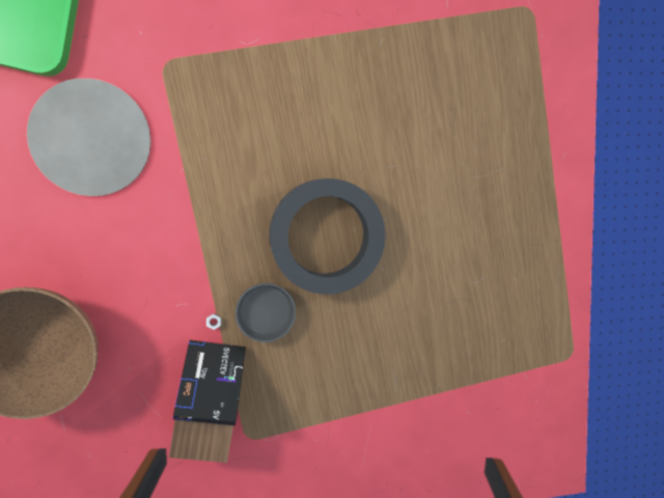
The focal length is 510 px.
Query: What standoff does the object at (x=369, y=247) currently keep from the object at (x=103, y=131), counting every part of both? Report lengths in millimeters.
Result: 123mm
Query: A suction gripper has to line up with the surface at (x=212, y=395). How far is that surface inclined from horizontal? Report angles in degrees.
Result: 48 degrees
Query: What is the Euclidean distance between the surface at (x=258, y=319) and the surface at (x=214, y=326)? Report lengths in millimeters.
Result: 42mm
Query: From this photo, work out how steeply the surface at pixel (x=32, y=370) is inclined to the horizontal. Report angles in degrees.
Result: 45 degrees
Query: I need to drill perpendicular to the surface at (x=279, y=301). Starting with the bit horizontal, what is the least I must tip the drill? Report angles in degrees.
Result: 90 degrees
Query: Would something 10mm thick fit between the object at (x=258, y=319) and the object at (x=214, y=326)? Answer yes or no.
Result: yes
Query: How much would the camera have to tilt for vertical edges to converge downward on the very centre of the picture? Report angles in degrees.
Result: 12 degrees
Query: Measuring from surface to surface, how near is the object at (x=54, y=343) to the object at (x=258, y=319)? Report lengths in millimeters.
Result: 118mm
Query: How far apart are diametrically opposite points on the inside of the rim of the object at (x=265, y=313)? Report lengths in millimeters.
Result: 53mm
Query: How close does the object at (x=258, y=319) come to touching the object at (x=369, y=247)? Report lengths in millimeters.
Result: 11mm
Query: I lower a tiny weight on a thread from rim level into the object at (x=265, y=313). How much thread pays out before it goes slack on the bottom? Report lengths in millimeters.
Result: 11mm
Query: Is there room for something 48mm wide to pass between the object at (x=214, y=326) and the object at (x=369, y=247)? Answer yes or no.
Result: yes
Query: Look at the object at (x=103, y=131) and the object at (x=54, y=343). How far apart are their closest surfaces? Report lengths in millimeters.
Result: 87mm
